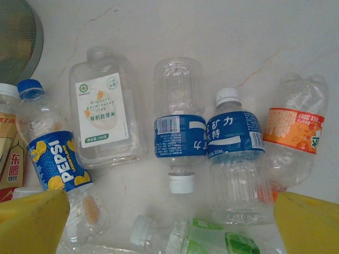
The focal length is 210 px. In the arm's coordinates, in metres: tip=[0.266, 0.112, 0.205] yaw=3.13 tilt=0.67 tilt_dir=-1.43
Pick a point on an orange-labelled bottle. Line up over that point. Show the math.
Orange-labelled bottle: at (294, 129)
Where the gripper would land: (185, 181)
Offset right in the picture ≈ 0.118 m
Offset up in the picture ≈ 0.056 m
Picture right, in the arm's axes = (cos(yaw), sin(yaw)) = (cos(3.13), sin(3.13)) = (-1.000, 0.012)
Picture up, in the arm's axes = (-sin(yaw), cos(yaw)) = (-0.012, -1.000)
Move = offset right × picture right + offset up × picture up = 0.118 × (-1.000, 0.012) + 0.056 × (-0.012, -1.000) = (-0.119, -0.055) m
New position = tip + move = (0.266, 0.112) + (-0.119, -0.055) = (0.147, 0.057) m
Distance to move = √((-0.119)² + (-0.055)²) = 0.131 m
Lined up before the move (within 0.02 m)? 0.131 ≥ 0.02, so no
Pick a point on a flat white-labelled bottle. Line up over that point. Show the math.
Flat white-labelled bottle: at (103, 110)
Where the gripper would land: (185, 181)
Offset right in the picture ≈ -0.101 m
Offset up in the picture ≈ 0.083 m
Picture right, in the arm's axes = (cos(yaw), sin(yaw)) = (cos(3.13), sin(3.13)) = (-1.000, 0.012)
Picture up, in the arm's axes = (-sin(yaw), cos(yaw)) = (-0.012, -1.000)
Move = offset right × picture right + offset up × picture up = -0.101 × (-1.000, 0.012) + 0.083 × (-0.012, -1.000) = (0.100, -0.084) m
New position = tip + move = (0.266, 0.112) + (0.100, -0.084) = (0.366, 0.028) m
Distance to move = √(0.100² + (-0.084)²) = 0.131 m
Lined up before the move (within 0.02 m)? 0.131 ≥ 0.02, so no
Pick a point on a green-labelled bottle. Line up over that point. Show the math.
Green-labelled bottle: at (209, 245)
Where the gripper would land: (185, 181)
Offset right in the picture ≈ 0.025 m
Offset up in the picture ≈ -0.064 m
Picture right, in the arm's axes = (cos(yaw), sin(yaw)) = (cos(3.13), sin(3.13)) = (-1.000, 0.012)
Picture up, in the arm's axes = (-sin(yaw), cos(yaw)) = (-0.012, -1.000)
Move = offset right × picture right + offset up × picture up = 0.025 × (-1.000, 0.012) + (-0.064) × (-0.012, -1.000) = (-0.024, 0.064) m
New position = tip + move = (0.266, 0.112) + (-0.024, 0.064) = (0.242, 0.176) m
Distance to move = √((-0.024)² + 0.064²) = 0.068 m
Lined up before the move (within 0.02 m)? 0.068 ≥ 0.02, so no
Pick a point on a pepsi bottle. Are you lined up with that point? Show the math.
Pepsi bottle: at (53, 164)
Where the gripper would land: (185, 181)
Offset right in the picture ≈ -0.157 m
Offset up in the picture ≈ 0.017 m
Picture right, in the arm's axes = (cos(yaw), sin(yaw)) = (cos(3.13), sin(3.13)) = (-1.000, 0.012)
Picture up, in the arm's axes = (-sin(yaw), cos(yaw)) = (-0.012, -1.000)
Move = offset right × picture right + offset up × picture up = -0.157 × (-1.000, 0.012) + 0.017 × (-0.012, -1.000) = (0.157, -0.019) m
New position = tip + move = (0.266, 0.112) + (0.157, -0.019) = (0.423, 0.093) m
Distance to move = √(0.157² + (-0.019)²) = 0.158 m
Lined up (within 0.02 m)? 0.158 ≥ 0.02, so no
